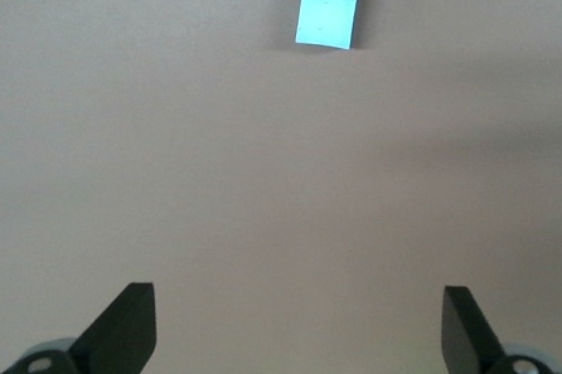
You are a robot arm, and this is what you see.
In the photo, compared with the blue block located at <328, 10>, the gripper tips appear lower.
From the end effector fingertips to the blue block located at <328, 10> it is 16.1 in.
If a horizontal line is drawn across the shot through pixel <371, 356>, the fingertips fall above it.
